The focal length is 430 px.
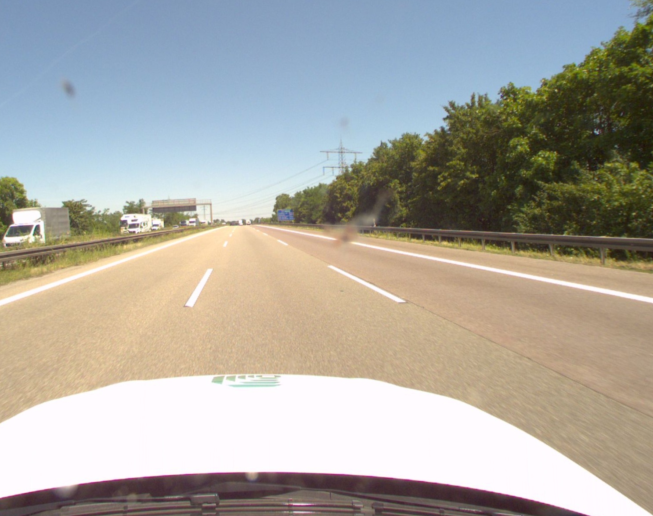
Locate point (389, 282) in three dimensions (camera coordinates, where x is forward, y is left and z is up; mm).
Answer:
(10180, -1322, -505)

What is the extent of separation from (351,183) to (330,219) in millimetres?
8613

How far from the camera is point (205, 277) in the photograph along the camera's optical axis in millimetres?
11204

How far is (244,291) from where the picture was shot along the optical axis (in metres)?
9.04

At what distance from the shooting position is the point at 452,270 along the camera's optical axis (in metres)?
12.3

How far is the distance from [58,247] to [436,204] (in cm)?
2435

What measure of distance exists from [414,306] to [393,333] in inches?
66.0

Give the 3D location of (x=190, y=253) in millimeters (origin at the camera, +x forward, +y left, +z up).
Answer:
(20012, 6660, 195)

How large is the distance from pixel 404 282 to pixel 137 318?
6.00m

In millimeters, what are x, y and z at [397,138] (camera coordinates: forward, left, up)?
(45529, -7010, 12291)

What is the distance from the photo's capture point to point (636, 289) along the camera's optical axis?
9345mm

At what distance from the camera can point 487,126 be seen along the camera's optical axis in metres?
27.1

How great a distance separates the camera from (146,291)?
881 cm

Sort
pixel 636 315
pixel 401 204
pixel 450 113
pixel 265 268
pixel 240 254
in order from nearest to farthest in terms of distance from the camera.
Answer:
1. pixel 636 315
2. pixel 265 268
3. pixel 240 254
4. pixel 450 113
5. pixel 401 204

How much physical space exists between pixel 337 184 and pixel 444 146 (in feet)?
101

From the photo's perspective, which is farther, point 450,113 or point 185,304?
point 450,113

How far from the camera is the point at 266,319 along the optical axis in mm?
6512

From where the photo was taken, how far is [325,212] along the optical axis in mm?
66699

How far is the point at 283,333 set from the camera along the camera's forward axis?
590cm

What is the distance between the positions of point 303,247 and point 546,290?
48.5 feet

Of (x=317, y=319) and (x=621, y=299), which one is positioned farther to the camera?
(x=621, y=299)

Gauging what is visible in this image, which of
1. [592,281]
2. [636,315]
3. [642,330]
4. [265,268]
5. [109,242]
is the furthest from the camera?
[109,242]

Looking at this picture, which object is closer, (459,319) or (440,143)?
(459,319)
